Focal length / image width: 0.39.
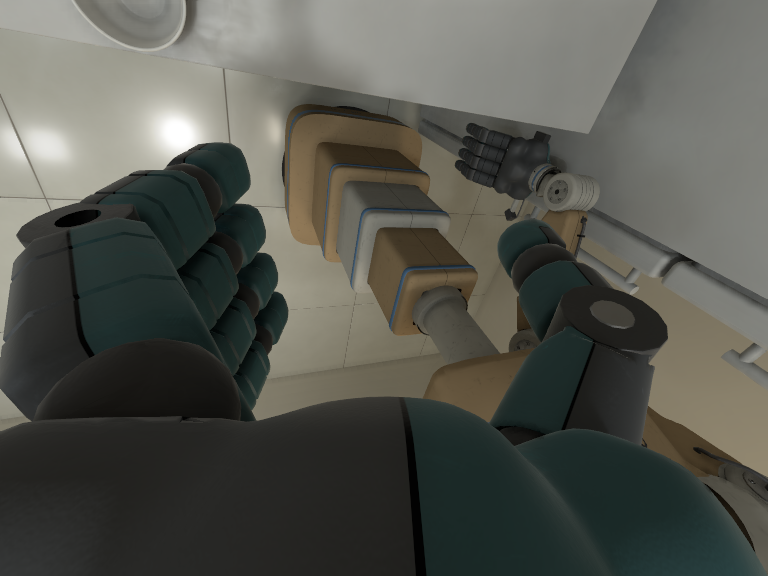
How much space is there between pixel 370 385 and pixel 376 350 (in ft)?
0.784

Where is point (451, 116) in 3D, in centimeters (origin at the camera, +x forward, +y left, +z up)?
(113.4, -23.8, 60.4)

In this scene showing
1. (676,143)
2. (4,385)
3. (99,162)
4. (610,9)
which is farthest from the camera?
(99,162)

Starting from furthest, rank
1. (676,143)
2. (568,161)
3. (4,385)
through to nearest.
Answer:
(568,161)
(676,143)
(4,385)

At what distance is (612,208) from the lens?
649 millimetres

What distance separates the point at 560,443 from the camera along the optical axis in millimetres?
52

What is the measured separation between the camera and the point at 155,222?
0.093 m

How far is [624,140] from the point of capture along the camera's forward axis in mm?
621

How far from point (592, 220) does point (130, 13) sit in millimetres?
799

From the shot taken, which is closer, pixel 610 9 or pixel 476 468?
pixel 476 468

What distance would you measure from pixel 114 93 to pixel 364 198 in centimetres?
89.9

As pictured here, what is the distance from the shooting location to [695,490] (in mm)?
43

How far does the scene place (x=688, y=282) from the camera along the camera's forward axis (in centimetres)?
54.3

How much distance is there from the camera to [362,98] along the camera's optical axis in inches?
49.72

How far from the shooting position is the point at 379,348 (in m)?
2.259

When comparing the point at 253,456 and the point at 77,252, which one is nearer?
the point at 253,456

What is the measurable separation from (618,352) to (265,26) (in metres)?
0.457

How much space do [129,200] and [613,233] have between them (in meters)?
0.780

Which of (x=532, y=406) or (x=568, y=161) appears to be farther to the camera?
(x=568, y=161)

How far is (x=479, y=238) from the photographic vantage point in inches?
76.10

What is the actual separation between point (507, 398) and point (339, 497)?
8.0 centimetres

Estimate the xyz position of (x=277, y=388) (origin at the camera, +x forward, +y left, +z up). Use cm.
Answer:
(202.6, 67.0, -63.3)

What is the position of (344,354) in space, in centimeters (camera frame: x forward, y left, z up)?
(217.4, 26.7, -44.9)
